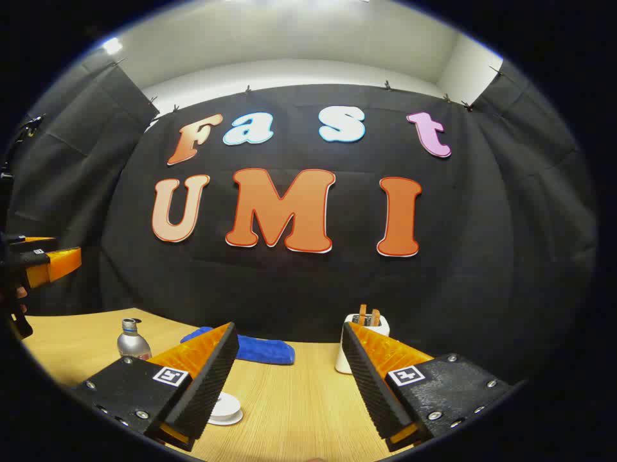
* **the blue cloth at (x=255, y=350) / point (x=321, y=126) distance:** 0.955 m
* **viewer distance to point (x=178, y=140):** 0.847 m
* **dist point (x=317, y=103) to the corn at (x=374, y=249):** not found
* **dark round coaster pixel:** no dark round coaster in view
